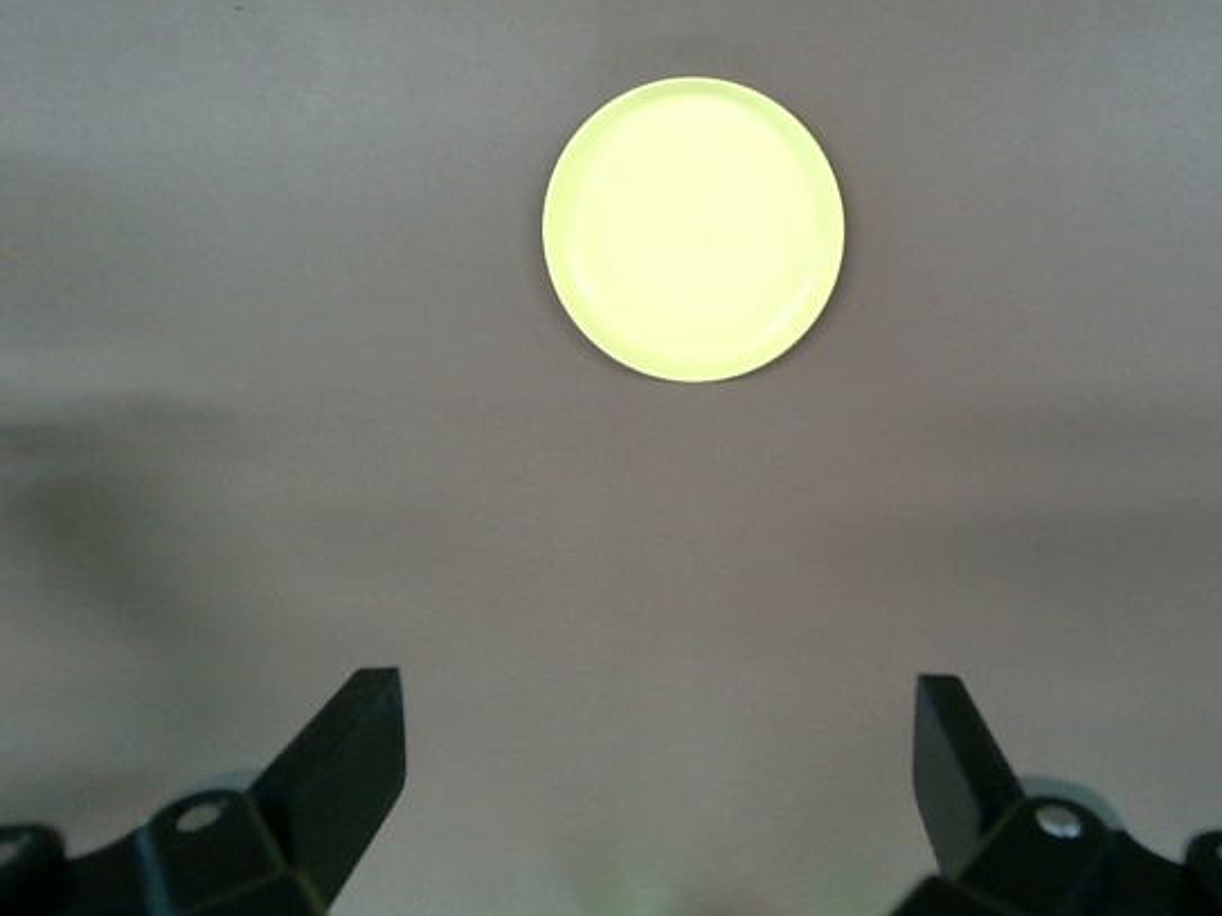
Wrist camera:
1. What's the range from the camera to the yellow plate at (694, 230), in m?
0.544 metres
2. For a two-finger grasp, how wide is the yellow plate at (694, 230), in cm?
18.5 centimetres
